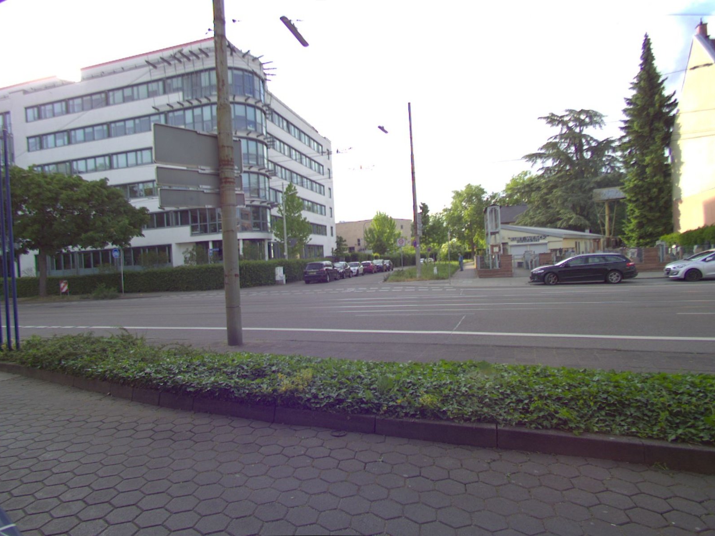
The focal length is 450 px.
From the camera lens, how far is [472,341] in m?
9.42

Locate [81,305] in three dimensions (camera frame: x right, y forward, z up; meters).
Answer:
(-16.75, 25.85, -2.20)

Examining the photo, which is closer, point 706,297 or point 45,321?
point 706,297

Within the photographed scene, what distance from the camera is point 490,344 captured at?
9093mm

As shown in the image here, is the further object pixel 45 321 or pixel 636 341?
pixel 45 321

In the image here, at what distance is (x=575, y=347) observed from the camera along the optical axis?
815 centimetres

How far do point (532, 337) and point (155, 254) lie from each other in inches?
1489

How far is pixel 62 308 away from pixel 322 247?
45446 mm

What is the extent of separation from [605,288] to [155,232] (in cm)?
3739

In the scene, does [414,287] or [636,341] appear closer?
[636,341]

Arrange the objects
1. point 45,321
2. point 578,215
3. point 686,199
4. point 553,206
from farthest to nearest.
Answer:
point 578,215 → point 553,206 → point 686,199 → point 45,321

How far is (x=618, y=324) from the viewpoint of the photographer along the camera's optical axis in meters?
10.4

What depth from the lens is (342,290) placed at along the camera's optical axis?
26.9 metres

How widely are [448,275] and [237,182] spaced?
24.6 meters

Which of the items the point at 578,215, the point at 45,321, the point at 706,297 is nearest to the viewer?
the point at 706,297

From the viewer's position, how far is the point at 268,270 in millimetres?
33133

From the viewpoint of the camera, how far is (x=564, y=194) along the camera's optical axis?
231ft

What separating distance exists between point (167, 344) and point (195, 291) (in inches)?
902

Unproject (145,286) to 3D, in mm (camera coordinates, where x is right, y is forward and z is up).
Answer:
(-16180, 32812, -1358)

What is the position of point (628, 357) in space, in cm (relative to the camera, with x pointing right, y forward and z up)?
(407, 708, -131)

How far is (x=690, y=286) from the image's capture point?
19.1 m

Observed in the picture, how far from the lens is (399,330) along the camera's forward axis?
1113cm

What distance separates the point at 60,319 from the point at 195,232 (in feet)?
89.5
